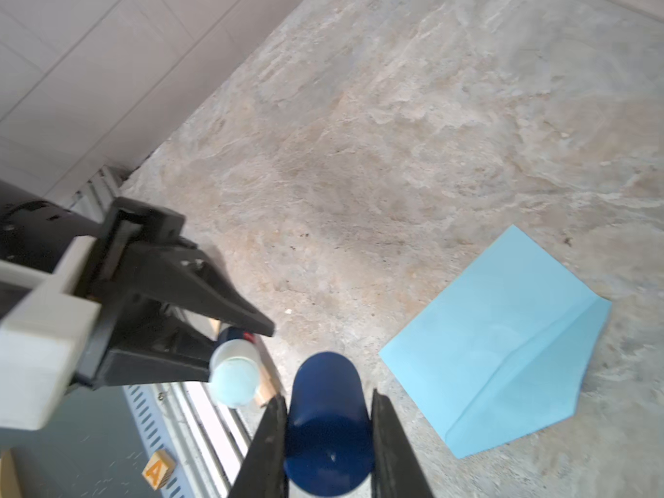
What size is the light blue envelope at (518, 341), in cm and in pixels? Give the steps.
Real size ≈ 22.0 cm
Edge pixels: (431, 425), (581, 282)
Apparent size = √((581 − 431)² + (425 − 282)²) = 207 px
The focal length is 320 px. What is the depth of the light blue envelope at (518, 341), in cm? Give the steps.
Depth = focal length × real size / apparent size = 320 × 22.0 / 207 = 34.0 cm
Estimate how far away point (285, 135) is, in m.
0.544
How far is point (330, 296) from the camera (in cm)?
43.8
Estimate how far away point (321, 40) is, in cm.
58.3
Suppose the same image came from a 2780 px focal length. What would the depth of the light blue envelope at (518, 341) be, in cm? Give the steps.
Depth = focal length × real size / apparent size = 2780 × 22.0 / 207 = 295.5 cm
